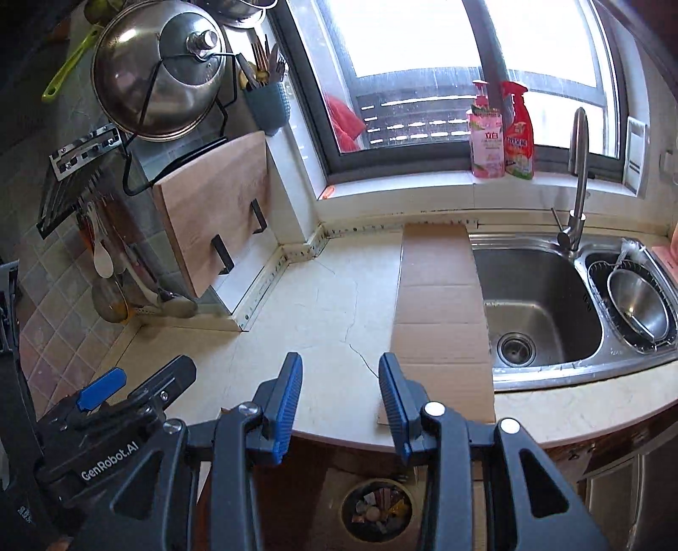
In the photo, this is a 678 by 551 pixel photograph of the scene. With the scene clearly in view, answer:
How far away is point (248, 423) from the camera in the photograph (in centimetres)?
7.4

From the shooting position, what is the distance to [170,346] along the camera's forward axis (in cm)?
57.7

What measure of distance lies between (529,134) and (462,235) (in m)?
0.339

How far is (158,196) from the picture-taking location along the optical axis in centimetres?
27.2

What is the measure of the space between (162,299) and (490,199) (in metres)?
0.847

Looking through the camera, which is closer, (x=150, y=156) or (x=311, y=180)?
(x=150, y=156)

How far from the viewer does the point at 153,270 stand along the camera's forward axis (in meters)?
0.474

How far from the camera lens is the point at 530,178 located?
0.503m

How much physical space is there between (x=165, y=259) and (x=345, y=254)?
1.429 feet

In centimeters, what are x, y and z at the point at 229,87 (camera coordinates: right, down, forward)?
(-23.0, -42.4, 38.0)

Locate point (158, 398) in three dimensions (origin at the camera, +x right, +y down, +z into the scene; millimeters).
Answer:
(-90, 53, 97)

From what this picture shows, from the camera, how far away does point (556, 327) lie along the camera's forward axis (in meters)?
0.501

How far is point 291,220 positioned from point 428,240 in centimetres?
34.8

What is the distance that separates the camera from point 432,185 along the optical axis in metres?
0.590

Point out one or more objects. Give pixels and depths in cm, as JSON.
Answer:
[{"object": "steel sink", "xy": [534, 296], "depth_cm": 56.8}, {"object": "flat cardboard sheet", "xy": [440, 305], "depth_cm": 43.9}, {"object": "round bin", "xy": [376, 511], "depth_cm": 66.1}, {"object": "cream tabletop", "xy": [296, 305], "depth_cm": 56.1}]

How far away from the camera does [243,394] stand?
1.371 ft

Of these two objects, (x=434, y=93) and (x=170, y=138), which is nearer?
(x=170, y=138)

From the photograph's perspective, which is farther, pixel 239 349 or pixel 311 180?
pixel 311 180
